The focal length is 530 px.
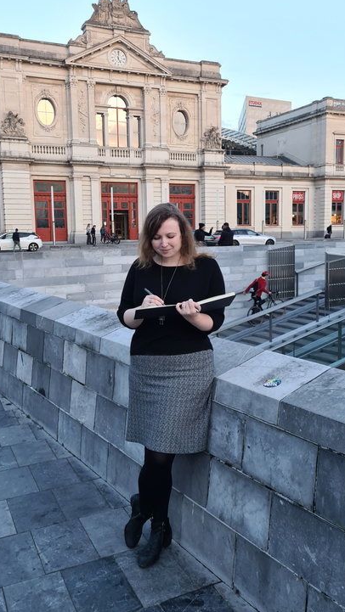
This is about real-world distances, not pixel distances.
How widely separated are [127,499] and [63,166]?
3613 centimetres

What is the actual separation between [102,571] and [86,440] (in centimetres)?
153

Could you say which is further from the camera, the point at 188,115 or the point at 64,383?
the point at 188,115

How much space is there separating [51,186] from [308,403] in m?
36.8

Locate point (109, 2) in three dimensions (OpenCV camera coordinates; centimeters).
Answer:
(-461, -2217, 3800)

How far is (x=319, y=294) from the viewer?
1433 centimetres

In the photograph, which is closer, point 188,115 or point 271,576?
point 271,576

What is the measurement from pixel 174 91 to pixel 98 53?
653 cm

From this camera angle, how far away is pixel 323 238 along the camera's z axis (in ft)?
156

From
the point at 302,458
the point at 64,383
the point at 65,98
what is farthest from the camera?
the point at 65,98

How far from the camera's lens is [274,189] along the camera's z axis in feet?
152

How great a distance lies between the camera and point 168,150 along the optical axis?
132 ft

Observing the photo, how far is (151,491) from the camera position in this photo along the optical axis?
10.3ft

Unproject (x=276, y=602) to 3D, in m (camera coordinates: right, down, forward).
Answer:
(0.51, 1.46, 2.63)

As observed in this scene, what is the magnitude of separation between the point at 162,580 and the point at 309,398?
1.43 m

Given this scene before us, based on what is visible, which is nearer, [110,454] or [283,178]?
[110,454]

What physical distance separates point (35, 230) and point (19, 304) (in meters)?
32.7

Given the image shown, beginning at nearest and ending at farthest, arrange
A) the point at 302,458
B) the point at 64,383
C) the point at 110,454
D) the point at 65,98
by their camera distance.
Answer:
1. the point at 302,458
2. the point at 110,454
3. the point at 64,383
4. the point at 65,98

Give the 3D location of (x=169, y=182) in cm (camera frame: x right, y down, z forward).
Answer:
(-23, -958, 4083)

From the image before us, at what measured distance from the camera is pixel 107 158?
38548mm

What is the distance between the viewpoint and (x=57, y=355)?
5007 mm

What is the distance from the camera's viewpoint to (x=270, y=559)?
2.65 m

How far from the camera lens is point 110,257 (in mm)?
19029
